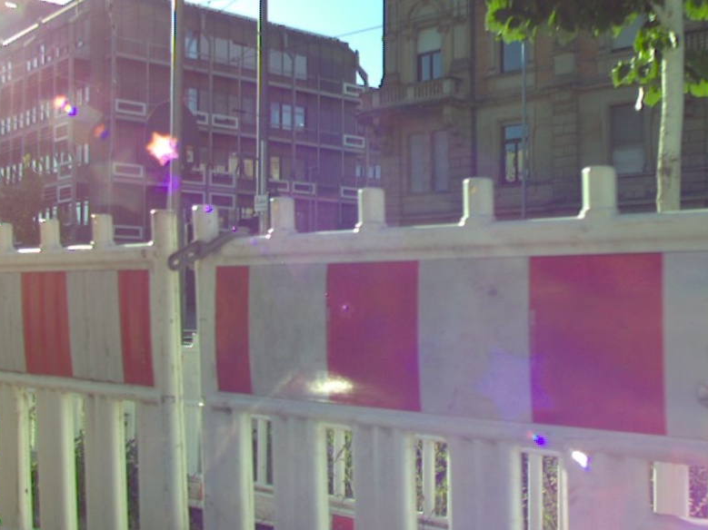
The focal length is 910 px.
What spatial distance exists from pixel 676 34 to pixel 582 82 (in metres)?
28.3

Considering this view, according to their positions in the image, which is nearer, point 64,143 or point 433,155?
point 433,155

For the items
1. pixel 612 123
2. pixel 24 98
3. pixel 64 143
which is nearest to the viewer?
pixel 612 123

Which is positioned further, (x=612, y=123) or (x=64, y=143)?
(x=64, y=143)

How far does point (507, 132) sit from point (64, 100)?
3840 cm

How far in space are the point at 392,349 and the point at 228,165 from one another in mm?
49303

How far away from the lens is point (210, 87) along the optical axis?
6303 cm

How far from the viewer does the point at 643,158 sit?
99.4 ft

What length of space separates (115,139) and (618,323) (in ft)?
129

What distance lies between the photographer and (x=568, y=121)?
31395 mm

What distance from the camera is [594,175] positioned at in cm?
3107

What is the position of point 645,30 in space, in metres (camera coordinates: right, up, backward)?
(1.38, 1.09, -4.43)

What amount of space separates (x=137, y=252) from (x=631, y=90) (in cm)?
3043

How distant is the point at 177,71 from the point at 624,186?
86.6 feet

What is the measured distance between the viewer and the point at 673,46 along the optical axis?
4279 mm

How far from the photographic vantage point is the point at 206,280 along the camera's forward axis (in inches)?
2530

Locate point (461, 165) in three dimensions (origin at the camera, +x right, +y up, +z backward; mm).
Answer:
(3930, 3575, -33907)

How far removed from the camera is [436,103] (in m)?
33.4

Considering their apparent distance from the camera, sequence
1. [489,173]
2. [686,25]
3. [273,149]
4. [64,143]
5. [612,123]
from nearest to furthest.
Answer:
[686,25], [612,123], [489,173], [64,143], [273,149]

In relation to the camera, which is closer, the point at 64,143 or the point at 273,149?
the point at 64,143

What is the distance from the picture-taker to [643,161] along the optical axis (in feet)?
99.3

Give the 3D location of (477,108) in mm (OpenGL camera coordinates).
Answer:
(4524, 5610, -33738)

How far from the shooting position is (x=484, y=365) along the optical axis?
15.4m
